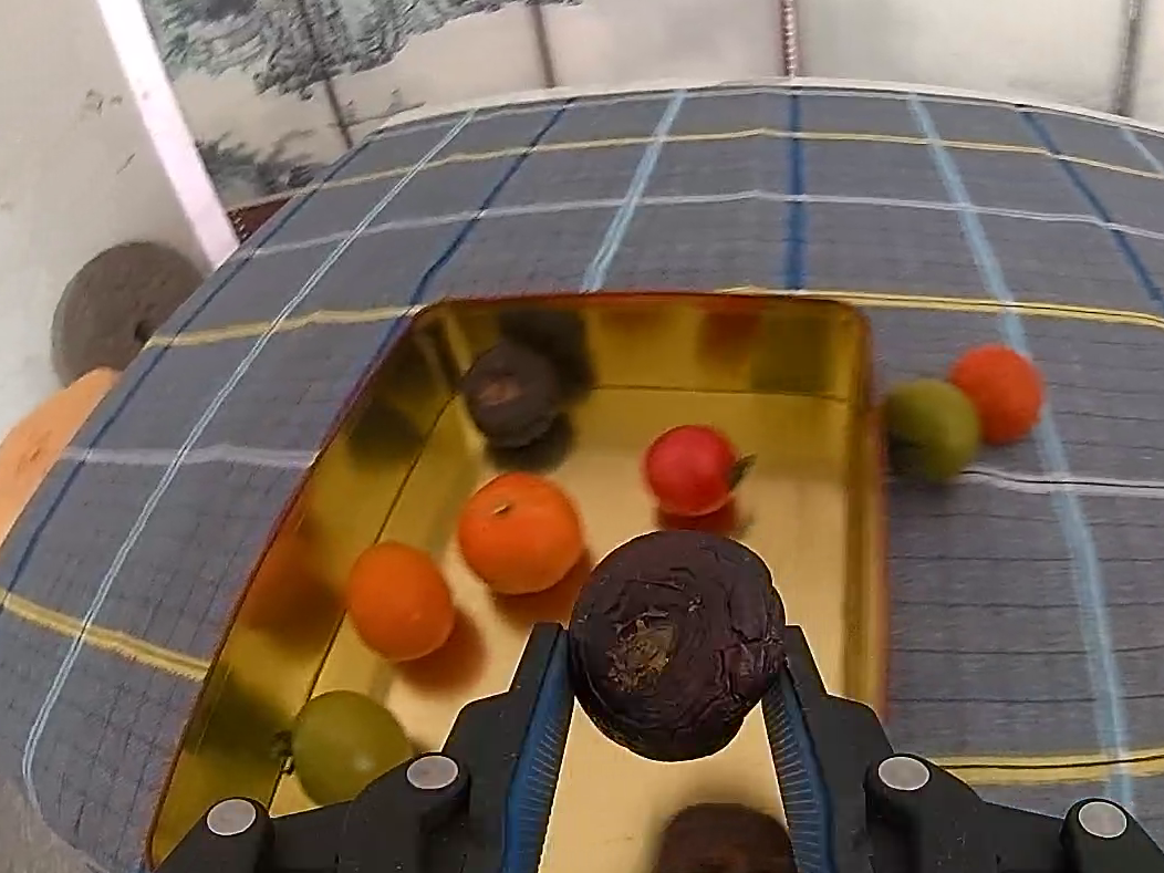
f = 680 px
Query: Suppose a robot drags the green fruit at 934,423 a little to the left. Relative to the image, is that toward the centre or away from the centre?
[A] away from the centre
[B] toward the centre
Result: B
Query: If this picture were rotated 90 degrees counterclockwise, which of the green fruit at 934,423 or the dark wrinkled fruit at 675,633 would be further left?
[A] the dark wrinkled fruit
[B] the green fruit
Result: B
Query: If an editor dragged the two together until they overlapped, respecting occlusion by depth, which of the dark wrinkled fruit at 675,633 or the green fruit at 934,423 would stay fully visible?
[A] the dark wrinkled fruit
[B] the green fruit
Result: A
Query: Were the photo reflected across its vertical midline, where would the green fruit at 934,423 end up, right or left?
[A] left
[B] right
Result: A
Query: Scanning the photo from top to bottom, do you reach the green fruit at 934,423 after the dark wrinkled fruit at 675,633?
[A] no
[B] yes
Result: A
